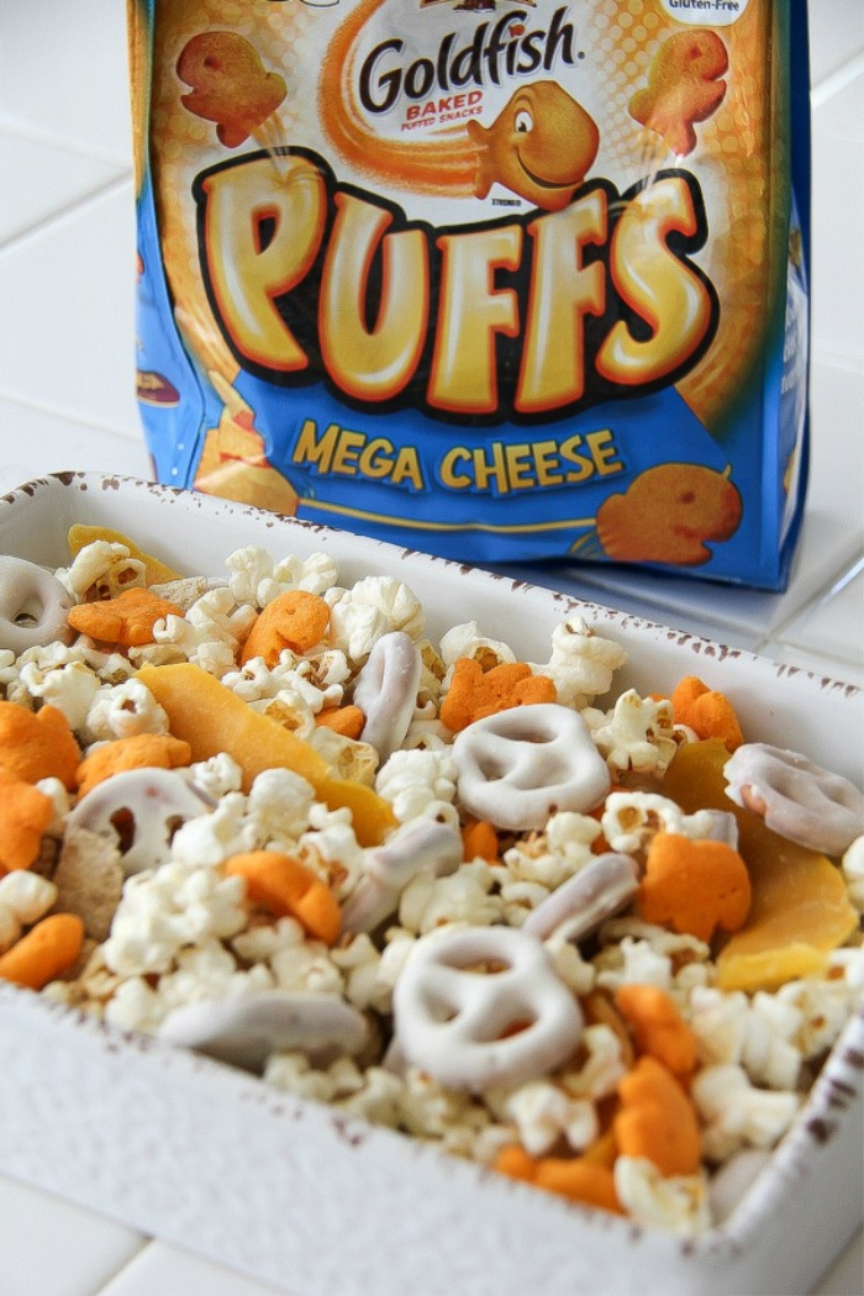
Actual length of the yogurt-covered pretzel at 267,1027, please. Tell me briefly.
3.8 cm, roughly.
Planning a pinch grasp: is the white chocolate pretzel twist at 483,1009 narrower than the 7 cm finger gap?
yes
